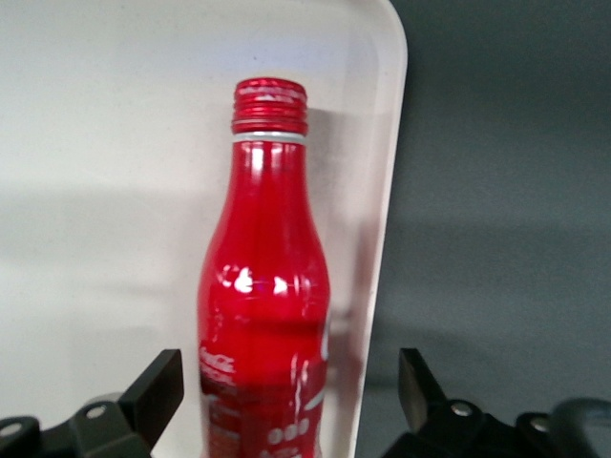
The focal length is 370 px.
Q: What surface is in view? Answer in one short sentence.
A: A white tray rests on a dark grey surface.
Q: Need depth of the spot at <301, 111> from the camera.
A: 0.134 meters
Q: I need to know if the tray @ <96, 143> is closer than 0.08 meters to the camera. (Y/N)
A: N
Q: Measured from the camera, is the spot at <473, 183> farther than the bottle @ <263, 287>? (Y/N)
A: Y
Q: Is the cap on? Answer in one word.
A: Yes
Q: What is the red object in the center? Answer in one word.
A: Bottle
